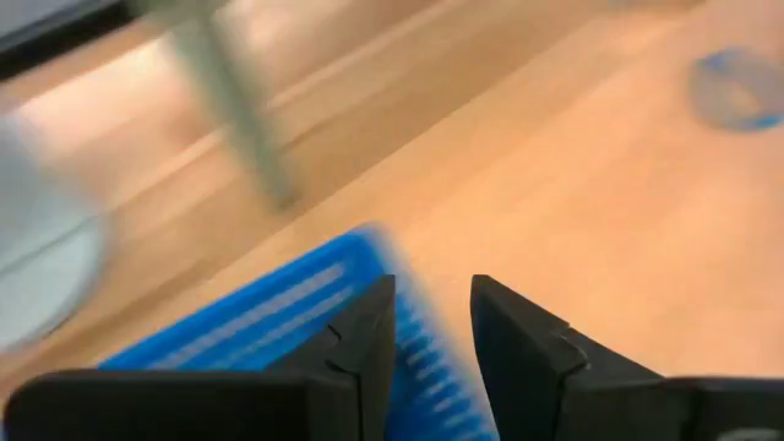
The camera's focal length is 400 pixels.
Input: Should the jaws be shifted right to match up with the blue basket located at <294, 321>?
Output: No.
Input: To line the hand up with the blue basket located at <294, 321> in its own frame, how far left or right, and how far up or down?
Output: 6.0 centimetres left and 5.5 centimetres down.
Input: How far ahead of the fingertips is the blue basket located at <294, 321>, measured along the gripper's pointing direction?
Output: Approximately 6.9 centimetres.
